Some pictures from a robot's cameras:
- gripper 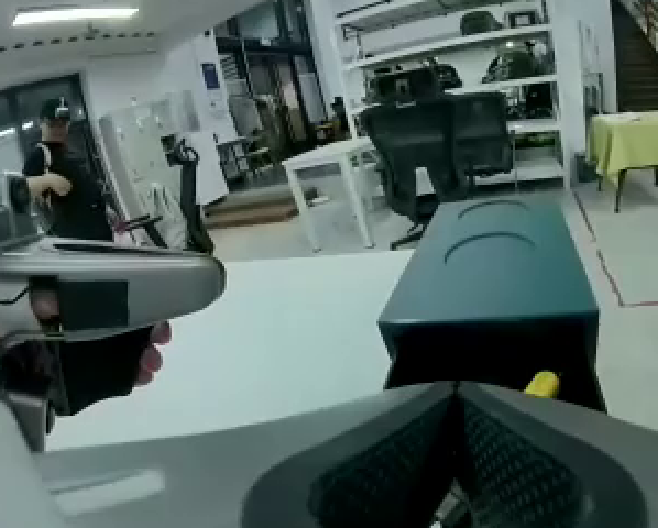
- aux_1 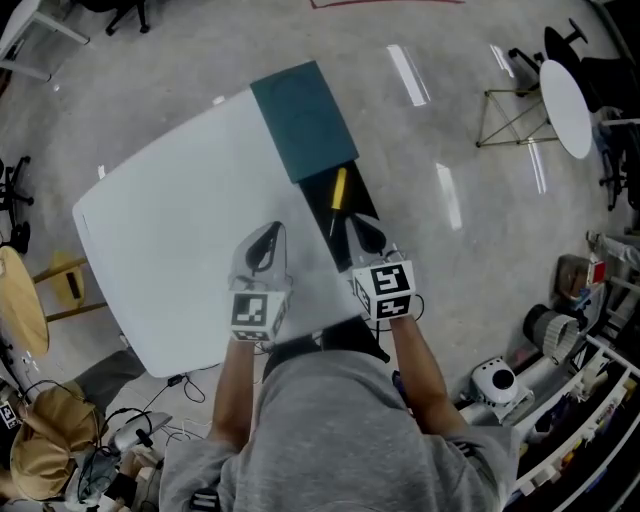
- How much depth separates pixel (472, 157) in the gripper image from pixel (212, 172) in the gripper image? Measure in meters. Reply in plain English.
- About 3.15 meters.
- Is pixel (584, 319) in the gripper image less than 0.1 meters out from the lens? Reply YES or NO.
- NO
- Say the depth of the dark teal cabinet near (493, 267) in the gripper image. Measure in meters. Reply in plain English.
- I'd say 0.24 meters.
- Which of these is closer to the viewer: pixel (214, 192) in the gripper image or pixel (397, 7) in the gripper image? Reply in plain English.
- I'd say pixel (397, 7) in the gripper image.
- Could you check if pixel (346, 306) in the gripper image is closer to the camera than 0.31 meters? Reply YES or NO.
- NO
